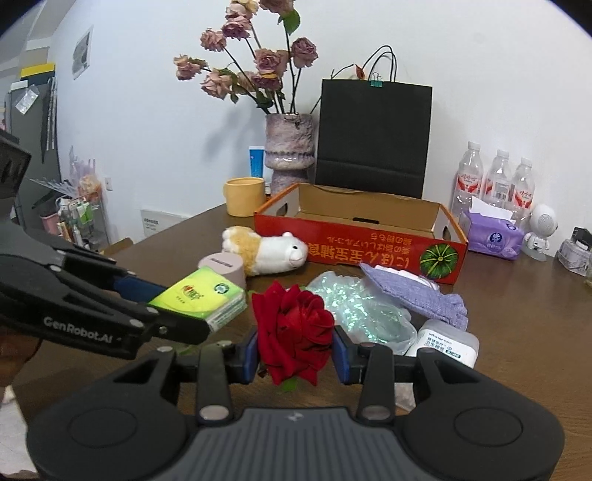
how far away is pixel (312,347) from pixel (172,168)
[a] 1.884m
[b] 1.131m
b
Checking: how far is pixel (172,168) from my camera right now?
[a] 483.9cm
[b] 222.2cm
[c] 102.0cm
c
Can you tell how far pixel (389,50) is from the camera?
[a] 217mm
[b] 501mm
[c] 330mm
b
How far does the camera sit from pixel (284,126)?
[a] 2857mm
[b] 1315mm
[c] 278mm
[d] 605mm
d
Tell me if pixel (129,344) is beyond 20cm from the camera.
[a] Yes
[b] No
b
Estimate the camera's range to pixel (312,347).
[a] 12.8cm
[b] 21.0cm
a
